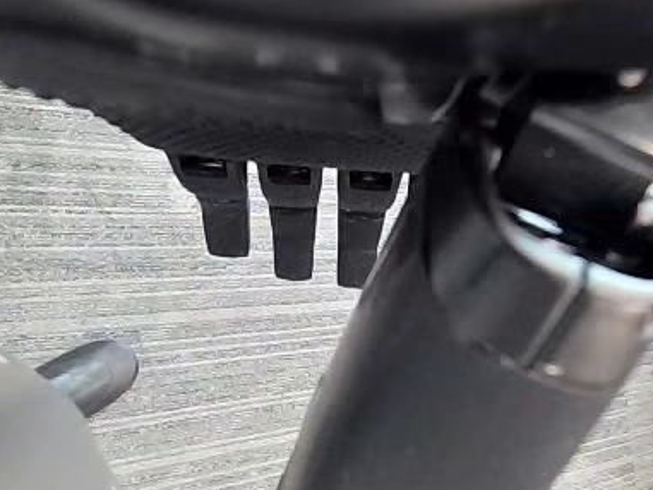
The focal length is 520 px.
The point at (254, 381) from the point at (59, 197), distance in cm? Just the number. 31.0
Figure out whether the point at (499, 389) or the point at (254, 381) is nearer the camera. point at (499, 389)
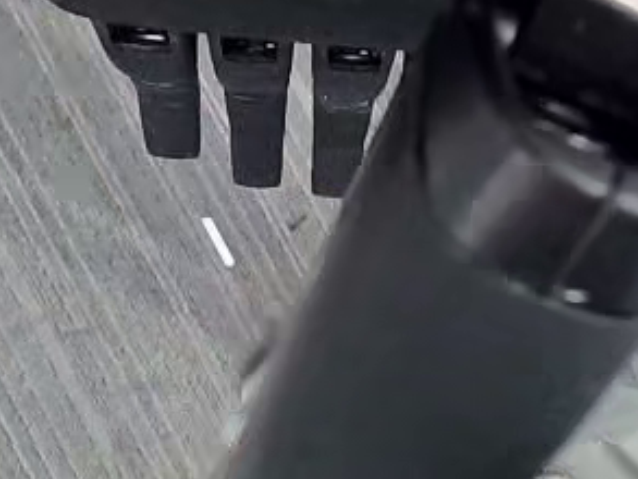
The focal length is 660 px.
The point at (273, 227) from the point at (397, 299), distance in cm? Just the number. 59.0
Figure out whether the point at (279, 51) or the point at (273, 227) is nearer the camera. point at (279, 51)
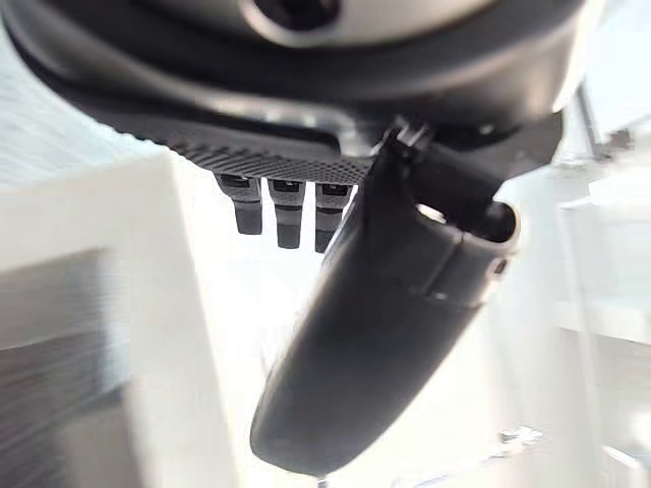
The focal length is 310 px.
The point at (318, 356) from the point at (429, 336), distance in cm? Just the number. 2.6
